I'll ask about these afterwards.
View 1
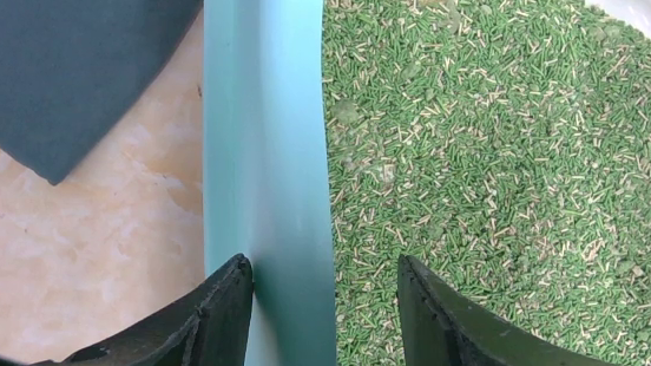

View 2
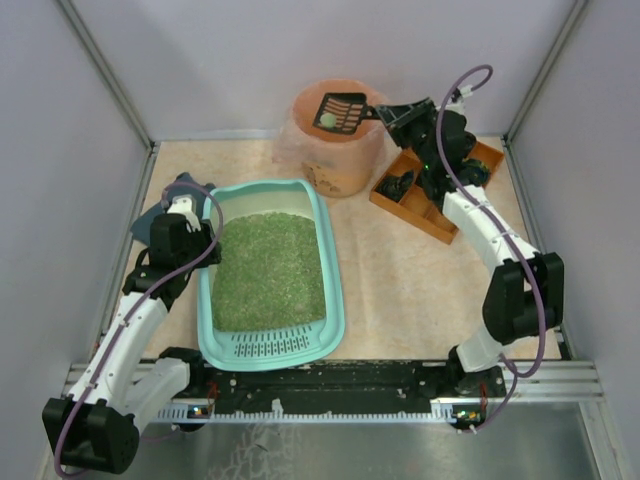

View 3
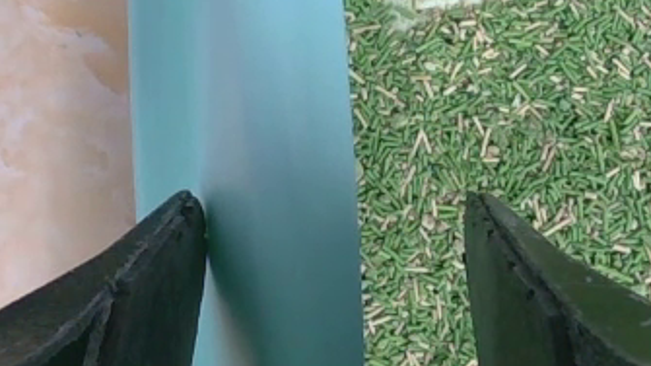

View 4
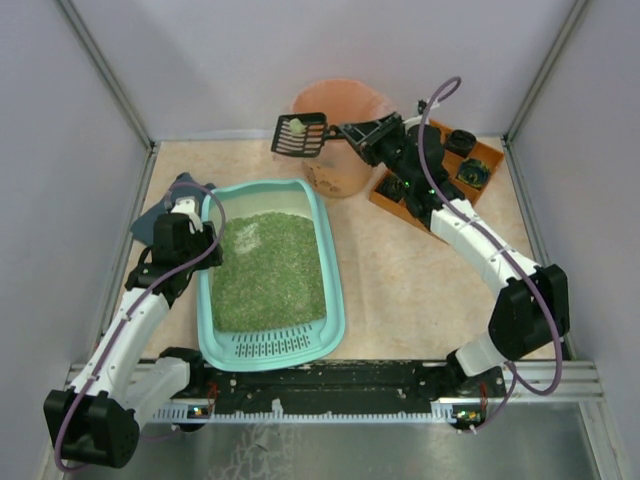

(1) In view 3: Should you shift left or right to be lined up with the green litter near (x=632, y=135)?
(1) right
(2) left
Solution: 1
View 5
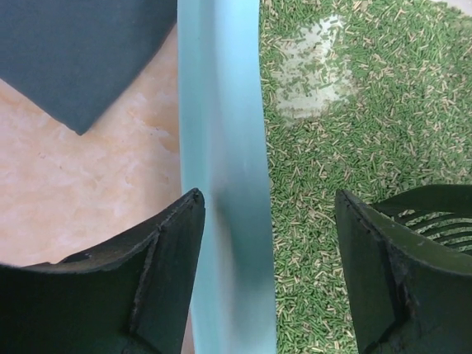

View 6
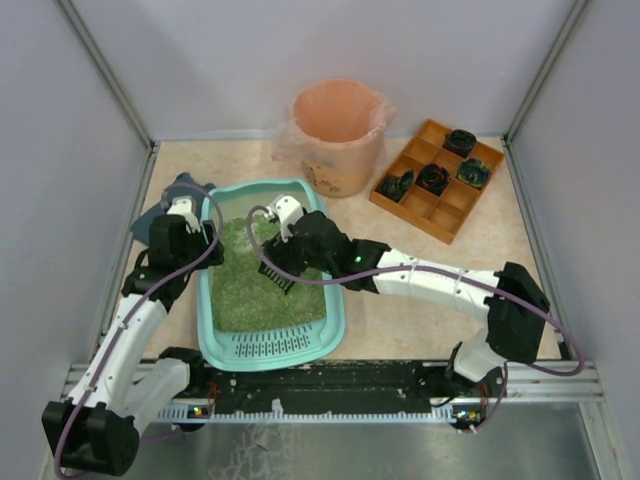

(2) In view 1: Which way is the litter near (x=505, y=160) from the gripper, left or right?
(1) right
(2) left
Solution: 1
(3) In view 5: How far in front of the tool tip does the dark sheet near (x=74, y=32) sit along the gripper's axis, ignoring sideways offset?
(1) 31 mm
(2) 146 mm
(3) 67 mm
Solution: 2
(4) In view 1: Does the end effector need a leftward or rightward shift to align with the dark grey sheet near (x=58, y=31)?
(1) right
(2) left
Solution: 2
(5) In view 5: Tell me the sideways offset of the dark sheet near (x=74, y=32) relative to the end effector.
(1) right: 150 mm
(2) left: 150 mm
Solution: 2
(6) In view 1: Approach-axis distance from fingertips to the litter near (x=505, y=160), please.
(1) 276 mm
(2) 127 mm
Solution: 2
